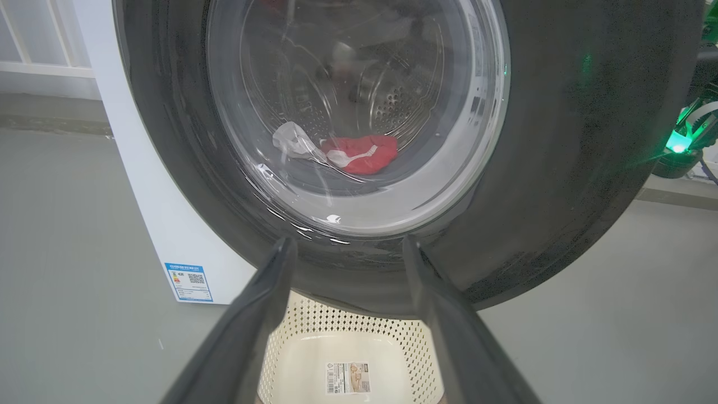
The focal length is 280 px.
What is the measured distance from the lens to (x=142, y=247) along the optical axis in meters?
0.604

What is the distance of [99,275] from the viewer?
0.528 meters

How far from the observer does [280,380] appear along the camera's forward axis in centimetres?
46.4

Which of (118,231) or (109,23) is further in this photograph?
(118,231)

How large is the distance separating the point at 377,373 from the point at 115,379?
43.5 centimetres

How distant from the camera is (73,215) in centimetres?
62.9

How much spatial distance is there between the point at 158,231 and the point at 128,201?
39.9 cm

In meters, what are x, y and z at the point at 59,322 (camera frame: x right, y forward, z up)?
(-0.525, 0.443, -0.188)

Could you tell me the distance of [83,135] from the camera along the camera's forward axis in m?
0.917

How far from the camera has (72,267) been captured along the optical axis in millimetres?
527

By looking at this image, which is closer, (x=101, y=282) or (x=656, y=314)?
(x=101, y=282)

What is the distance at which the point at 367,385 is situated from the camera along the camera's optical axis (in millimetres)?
495

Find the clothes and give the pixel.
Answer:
(359, 154)

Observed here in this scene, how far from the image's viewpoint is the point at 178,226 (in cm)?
43.1

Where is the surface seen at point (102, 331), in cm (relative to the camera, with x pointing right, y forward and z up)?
(-44.8, 45.1, -20.4)

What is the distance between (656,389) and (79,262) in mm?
1353

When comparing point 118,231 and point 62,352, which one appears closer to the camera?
point 62,352

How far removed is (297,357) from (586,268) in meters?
1.050
